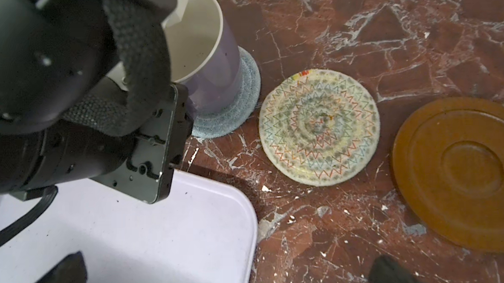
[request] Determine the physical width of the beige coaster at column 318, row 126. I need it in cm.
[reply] 10.7 centimetres
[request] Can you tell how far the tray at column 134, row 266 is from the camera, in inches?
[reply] 10.8 inches
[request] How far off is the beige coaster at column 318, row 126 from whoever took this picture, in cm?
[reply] 26.8 centimetres
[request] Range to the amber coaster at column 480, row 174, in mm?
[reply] 222 millimetres
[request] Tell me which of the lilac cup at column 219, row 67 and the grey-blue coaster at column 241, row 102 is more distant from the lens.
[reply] the grey-blue coaster
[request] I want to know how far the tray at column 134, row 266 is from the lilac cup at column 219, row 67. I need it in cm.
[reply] 19.6 centimetres
